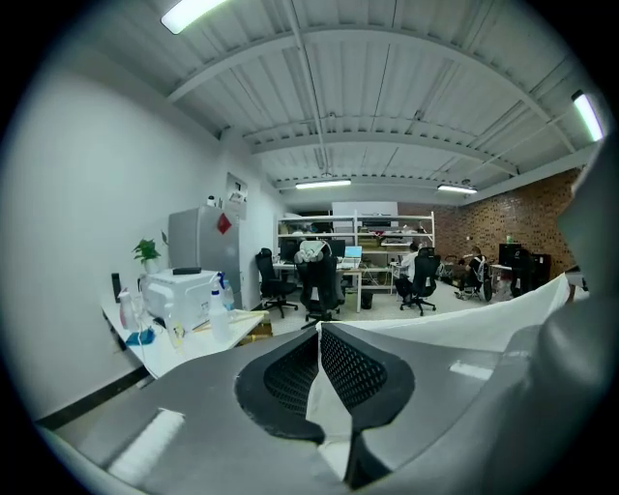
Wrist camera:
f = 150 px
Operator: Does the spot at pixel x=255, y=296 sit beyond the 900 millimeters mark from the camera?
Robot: Yes.
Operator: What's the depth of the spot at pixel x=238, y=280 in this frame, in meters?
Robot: Roughly 1.391 meters from the viewpoint.
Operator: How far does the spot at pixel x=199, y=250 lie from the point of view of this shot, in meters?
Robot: It's roughly 0.942 meters from the lens.
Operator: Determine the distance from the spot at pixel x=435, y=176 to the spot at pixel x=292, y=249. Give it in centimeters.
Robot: About 381.5 centimeters, straight-line.
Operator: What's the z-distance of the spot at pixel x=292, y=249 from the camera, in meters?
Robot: Maybe 3.236 meters.
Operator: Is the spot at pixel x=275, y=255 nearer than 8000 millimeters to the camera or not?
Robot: Yes.
